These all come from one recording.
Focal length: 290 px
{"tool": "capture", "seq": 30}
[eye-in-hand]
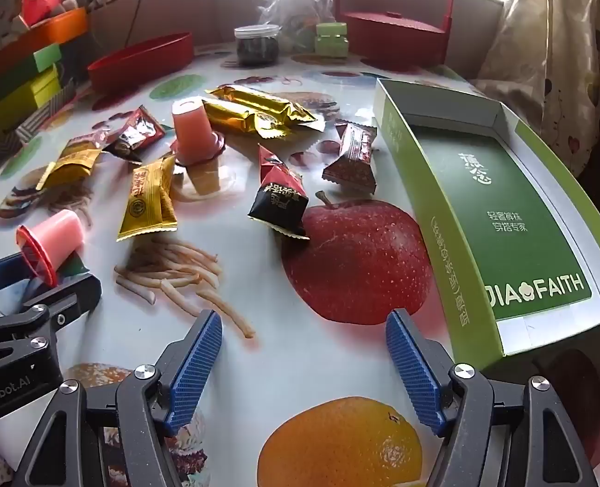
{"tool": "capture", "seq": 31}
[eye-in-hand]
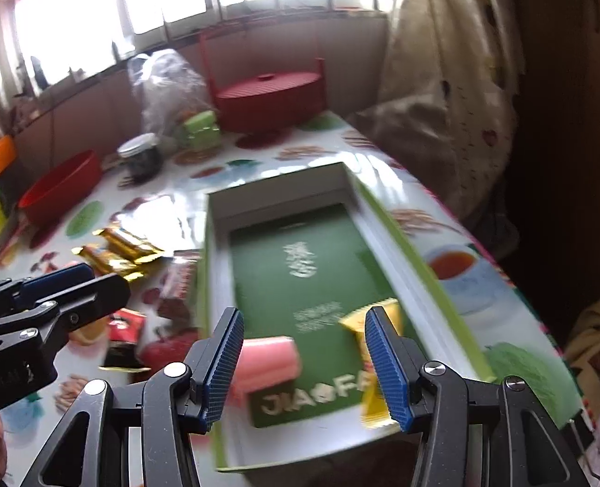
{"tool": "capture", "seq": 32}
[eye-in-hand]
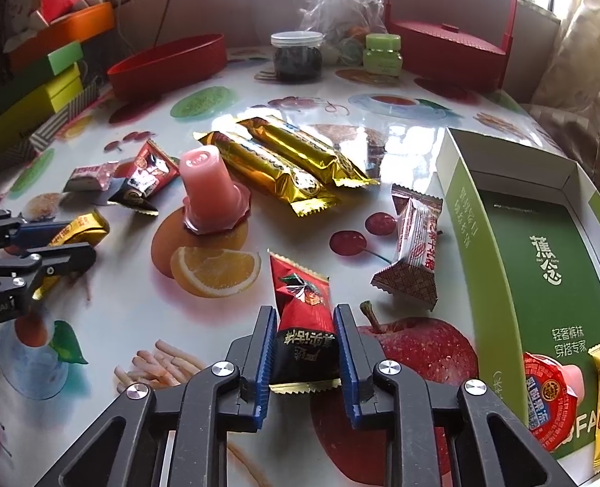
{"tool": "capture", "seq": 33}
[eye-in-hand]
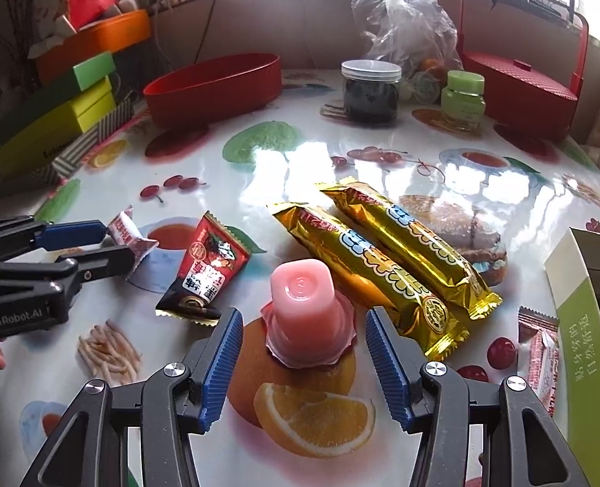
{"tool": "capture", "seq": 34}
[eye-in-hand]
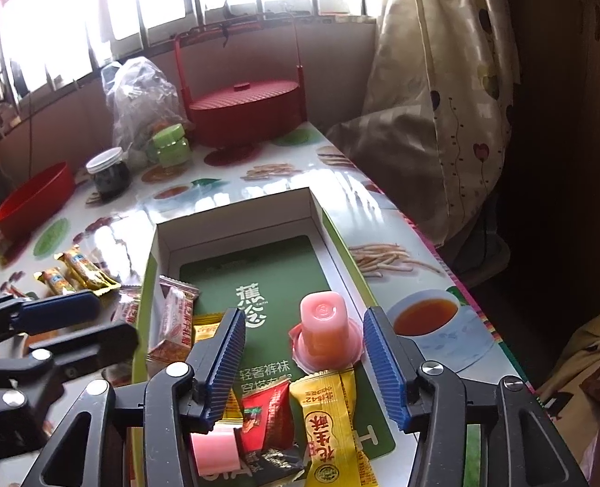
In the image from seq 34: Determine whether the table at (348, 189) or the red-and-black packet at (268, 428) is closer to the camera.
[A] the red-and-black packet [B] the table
[A] the red-and-black packet
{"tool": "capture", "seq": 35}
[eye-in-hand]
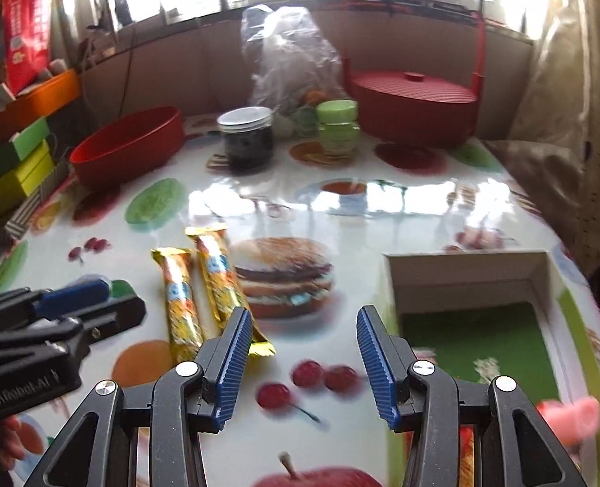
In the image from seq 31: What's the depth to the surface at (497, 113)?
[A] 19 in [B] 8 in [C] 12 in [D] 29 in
[A] 19 in
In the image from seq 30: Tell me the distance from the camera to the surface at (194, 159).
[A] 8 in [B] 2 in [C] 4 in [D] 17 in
[A] 8 in
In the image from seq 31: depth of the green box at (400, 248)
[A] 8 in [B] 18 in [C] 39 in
[A] 8 in
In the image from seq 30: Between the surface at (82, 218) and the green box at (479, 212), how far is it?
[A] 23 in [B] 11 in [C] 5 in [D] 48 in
[B] 11 in
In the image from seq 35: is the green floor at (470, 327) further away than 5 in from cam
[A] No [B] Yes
[B] Yes
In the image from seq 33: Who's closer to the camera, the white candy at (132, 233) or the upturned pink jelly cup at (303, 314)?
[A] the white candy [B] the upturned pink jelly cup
[B] the upturned pink jelly cup
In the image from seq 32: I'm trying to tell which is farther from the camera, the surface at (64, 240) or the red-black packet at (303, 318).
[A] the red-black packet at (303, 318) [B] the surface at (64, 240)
[B] the surface at (64, 240)
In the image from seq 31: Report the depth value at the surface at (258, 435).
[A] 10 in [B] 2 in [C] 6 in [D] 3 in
[C] 6 in
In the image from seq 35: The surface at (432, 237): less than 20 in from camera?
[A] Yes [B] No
[A] Yes
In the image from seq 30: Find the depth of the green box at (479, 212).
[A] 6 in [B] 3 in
[A] 6 in
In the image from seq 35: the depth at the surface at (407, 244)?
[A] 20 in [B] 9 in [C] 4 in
[B] 9 in
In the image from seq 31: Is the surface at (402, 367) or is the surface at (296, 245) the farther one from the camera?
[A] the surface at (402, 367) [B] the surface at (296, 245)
[B] the surface at (296, 245)
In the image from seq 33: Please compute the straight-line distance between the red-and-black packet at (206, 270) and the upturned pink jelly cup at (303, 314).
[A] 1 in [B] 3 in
[B] 3 in
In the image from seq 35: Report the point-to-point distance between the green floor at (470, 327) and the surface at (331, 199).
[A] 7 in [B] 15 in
[A] 7 in
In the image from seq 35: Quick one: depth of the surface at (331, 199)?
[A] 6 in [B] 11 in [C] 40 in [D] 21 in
[B] 11 in
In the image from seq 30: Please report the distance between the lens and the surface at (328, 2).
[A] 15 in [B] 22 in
[A] 15 in
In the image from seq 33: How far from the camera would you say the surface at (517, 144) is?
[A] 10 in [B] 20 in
[A] 10 in
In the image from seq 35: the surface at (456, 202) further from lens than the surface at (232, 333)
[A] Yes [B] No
[A] Yes
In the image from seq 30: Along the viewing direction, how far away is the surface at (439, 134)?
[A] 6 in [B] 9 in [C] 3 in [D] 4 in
[B] 9 in
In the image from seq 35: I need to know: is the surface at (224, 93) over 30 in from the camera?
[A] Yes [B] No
[B] No
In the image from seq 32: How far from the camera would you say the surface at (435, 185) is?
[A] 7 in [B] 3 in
[A] 7 in
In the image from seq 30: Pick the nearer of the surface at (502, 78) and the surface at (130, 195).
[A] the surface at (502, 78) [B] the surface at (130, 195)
[B] the surface at (130, 195)
